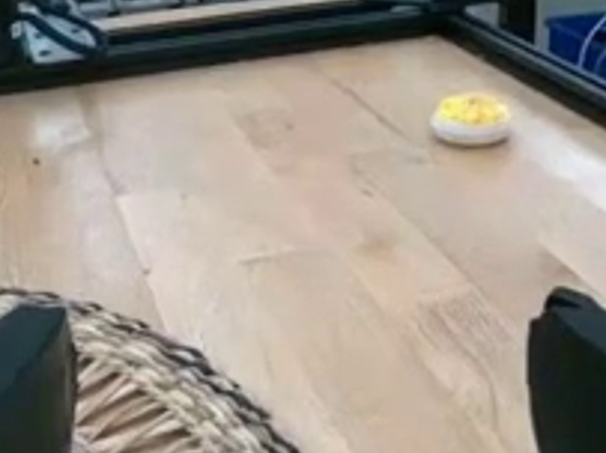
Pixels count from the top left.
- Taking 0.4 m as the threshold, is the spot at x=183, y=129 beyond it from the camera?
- yes
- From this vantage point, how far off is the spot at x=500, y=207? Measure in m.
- 0.52 m
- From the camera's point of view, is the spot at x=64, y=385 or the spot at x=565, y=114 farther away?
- the spot at x=565, y=114
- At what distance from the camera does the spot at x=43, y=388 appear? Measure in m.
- 0.09 m
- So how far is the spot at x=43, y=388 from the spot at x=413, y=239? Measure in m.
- 0.41 m
